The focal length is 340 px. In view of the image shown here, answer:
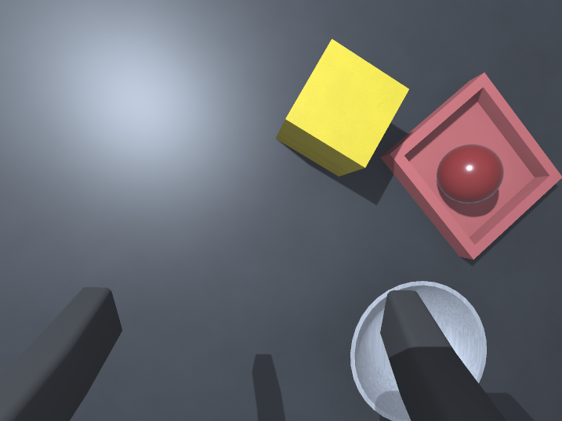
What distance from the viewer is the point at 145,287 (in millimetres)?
247

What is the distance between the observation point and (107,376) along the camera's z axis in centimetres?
24.5

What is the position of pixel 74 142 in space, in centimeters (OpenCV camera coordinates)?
(-14.5, -4.8, 24.1)

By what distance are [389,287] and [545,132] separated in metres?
0.183

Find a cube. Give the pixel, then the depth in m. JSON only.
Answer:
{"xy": [342, 111], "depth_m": 0.206}

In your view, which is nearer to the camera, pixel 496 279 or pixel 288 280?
pixel 288 280

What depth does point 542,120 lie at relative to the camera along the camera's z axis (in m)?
0.284

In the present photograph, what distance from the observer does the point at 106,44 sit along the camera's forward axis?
0.799 feet

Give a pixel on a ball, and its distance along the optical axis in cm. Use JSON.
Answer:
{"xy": [469, 174], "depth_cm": 23.1}

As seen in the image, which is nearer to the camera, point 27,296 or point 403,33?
point 27,296

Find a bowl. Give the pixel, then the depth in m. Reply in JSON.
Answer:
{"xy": [375, 357], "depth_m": 0.264}

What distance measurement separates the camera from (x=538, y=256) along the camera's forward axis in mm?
284

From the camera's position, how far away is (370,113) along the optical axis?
0.208 metres

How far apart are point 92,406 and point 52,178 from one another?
163 millimetres

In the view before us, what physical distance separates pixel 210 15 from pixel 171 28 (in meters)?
0.030

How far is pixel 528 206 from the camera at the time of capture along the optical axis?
265mm

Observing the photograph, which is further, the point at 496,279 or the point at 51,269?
the point at 496,279

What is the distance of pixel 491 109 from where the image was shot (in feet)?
0.882

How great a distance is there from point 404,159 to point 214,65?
6.13 inches

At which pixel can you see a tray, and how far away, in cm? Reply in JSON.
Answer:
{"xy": [486, 130], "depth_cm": 27.5}

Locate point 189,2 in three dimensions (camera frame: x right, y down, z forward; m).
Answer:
(-0.066, -0.151, 0.250)
